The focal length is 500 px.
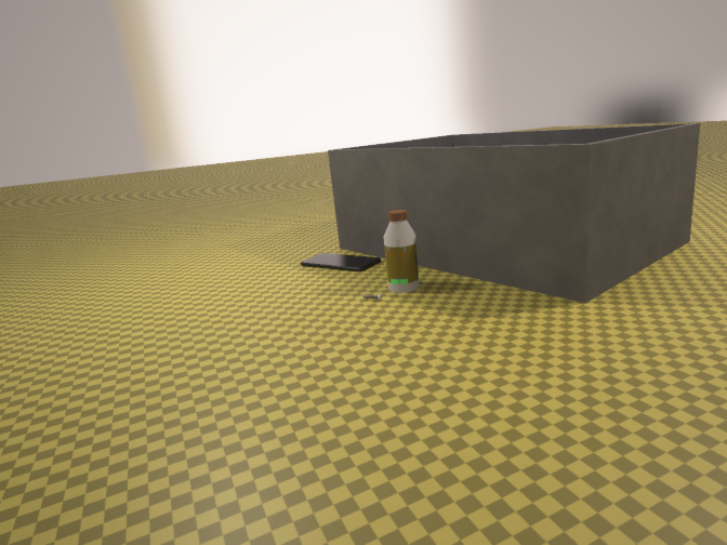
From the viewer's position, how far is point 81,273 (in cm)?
117.6

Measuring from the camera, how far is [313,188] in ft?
7.548

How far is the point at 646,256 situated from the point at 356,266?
512 millimetres

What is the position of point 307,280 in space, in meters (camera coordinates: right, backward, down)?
(-0.102, -0.934, 0.015)

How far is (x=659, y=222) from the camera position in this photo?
0.803 m

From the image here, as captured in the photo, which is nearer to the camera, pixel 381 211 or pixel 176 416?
pixel 176 416

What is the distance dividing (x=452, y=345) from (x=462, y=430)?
0.175 metres

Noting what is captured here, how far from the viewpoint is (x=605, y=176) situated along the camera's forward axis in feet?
2.165

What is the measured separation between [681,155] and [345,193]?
0.639m

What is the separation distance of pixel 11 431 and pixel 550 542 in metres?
0.529

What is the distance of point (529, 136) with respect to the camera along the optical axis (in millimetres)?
1115

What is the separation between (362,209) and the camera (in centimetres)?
104.0

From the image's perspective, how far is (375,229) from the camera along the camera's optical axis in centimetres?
102.3

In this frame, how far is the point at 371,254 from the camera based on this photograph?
3.469 ft

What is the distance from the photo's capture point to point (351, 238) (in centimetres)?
110.2

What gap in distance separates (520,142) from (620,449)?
88.5 cm

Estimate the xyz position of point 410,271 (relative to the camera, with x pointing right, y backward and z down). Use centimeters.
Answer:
(7.7, -80.5, -0.1)

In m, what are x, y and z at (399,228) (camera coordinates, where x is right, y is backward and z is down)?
(0.058, -0.790, -0.070)

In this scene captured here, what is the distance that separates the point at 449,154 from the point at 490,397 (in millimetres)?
458
